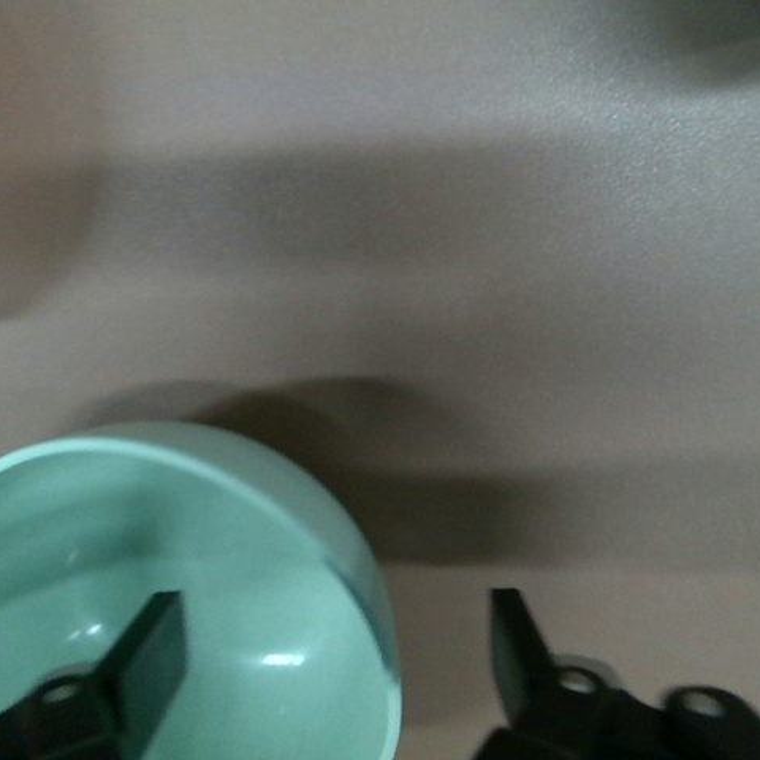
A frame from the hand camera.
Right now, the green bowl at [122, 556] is 9.2 centimeters from the gripper tips.
